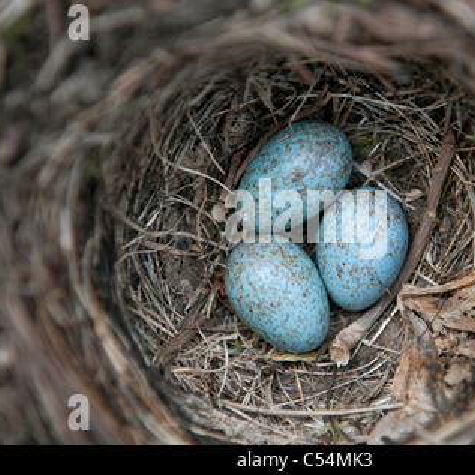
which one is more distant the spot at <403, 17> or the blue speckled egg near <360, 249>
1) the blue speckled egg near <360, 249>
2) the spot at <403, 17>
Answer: 1
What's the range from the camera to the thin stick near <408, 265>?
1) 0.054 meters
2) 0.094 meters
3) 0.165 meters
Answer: 3
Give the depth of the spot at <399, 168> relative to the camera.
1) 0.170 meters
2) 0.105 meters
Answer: 1
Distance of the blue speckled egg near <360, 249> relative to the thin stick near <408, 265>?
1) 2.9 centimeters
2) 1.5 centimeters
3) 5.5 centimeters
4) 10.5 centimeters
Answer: 2
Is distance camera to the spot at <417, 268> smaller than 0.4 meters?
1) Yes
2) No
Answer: 1
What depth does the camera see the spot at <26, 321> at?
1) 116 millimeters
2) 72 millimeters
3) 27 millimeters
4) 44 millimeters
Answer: 1
